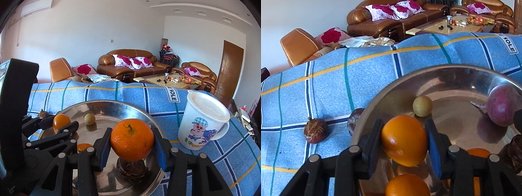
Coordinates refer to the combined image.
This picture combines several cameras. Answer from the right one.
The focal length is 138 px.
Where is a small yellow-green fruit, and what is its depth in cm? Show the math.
Position in the image: (422, 106)
Endpoints: (422, 95), (422, 117)
Apparent span = 117 - 95 = 22 px
Real span: about 2.7 cm
Depth = focal length * real span / apparent span = 138 * 2.7 / 22 = 16.9 cm
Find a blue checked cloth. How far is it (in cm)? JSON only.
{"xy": [318, 81], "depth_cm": 19.3}
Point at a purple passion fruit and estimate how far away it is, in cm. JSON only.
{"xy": [503, 105], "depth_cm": 12.7}
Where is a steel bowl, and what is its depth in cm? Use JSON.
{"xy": [430, 74], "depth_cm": 18.9}
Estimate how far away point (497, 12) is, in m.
2.27
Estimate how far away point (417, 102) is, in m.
0.17
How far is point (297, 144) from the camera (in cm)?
15.3
